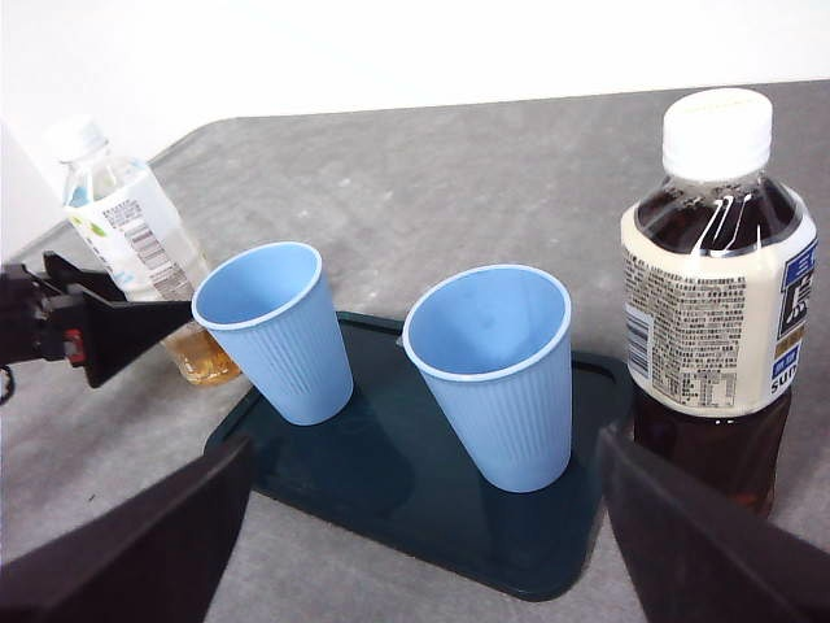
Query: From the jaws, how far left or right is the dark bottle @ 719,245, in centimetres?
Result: 9 centimetres right.
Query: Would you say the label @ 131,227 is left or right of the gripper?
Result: From what I can see, left.
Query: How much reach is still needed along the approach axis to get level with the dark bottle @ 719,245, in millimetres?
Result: About 76 millimetres, forward only.
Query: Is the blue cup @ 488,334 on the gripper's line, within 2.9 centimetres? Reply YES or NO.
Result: NO
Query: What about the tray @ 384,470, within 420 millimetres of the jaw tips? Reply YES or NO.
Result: YES
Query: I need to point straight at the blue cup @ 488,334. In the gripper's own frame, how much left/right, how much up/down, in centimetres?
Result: You'd move 4 centimetres right and 6 centimetres down.
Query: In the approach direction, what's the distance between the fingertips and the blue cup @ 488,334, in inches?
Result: Roughly 8 inches.
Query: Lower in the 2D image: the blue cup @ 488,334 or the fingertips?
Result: The fingertips are lower in the 2D image.
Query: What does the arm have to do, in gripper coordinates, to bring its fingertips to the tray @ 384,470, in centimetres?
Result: The gripper should go 3 centimetres left, 15 centimetres down and 20 centimetres forward.
